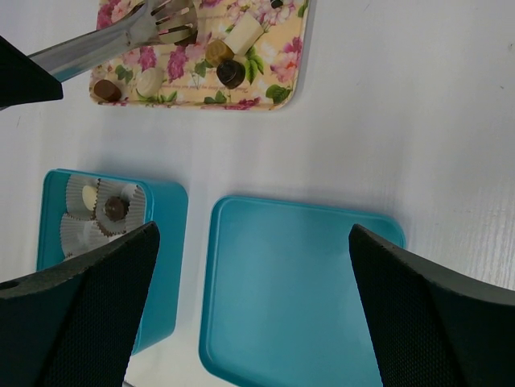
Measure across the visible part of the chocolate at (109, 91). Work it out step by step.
True size ≈ 3.7 cm
Endpoints: (95, 84), (120, 97)
Size in pixels = √((120 − 95)² + (97 − 84)²) = 28 px
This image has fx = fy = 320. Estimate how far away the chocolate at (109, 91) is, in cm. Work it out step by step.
Depth = focal length × true size ÷ size in pixels = 320 × 3.7 ÷ 28 = 42.3 cm
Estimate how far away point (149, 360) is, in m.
0.380
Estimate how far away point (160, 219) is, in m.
0.319
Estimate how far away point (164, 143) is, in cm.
37.4
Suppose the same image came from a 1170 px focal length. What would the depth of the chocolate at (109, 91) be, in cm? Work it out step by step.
Depth = focal length × true size ÷ size in pixels = 1170 × 3.7 ÷ 28 = 154.6 cm
